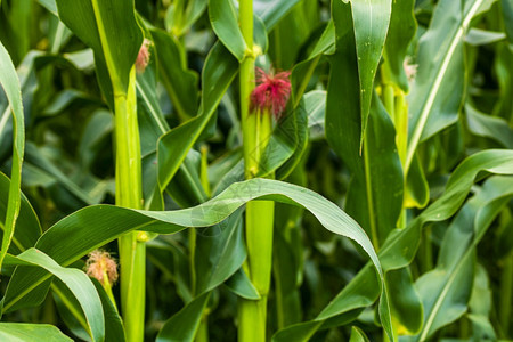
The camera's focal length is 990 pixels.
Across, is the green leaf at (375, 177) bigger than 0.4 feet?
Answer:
no
